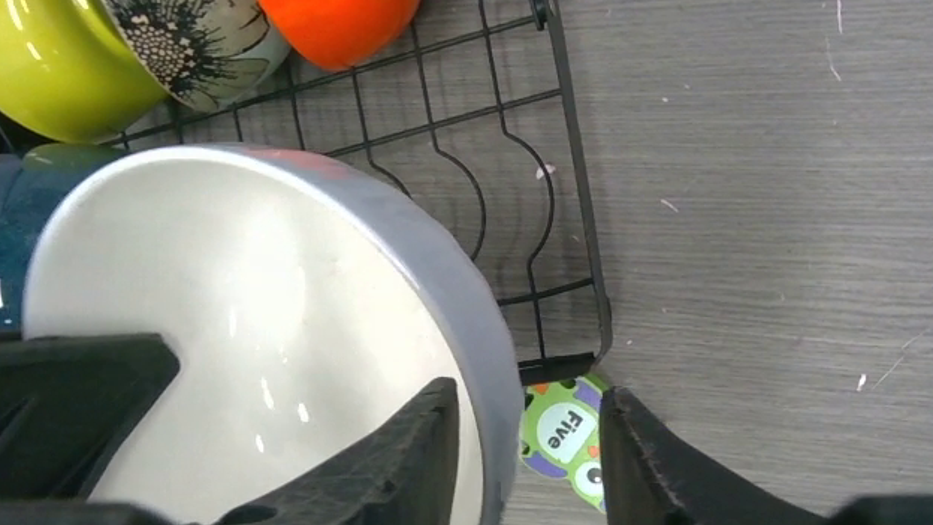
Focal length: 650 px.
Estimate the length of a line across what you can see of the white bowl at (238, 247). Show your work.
Real span ~ 11.1 cm
Opposite edges: (28, 269), (517, 428)
Apparent span = sqrt((517 - 28)**2 + (428 - 269)**2) = 514 px
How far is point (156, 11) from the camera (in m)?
0.247
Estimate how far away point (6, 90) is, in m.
0.275
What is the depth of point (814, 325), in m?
0.308
